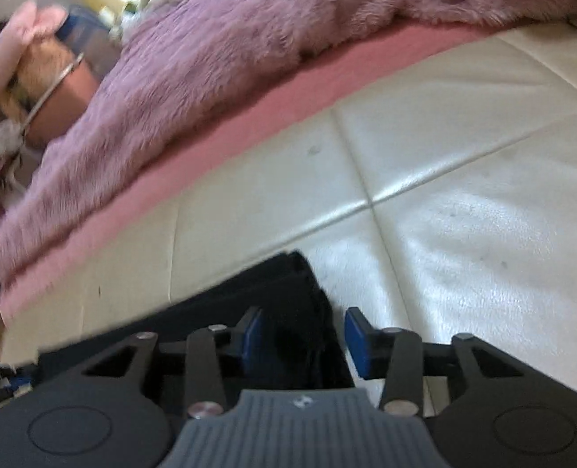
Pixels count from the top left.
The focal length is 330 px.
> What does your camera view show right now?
A piece of dark fabric lies on a pale tiled surface near my black gripper fingers, with a fluffy pinkish-purple textile with a pink edge behind it.
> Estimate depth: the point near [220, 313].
It's roughly 20.2cm from the lens.
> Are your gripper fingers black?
Yes, they are.
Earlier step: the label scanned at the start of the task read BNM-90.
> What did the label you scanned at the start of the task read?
BNM-90
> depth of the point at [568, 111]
The camera is 16.0cm from the point at [568, 111].
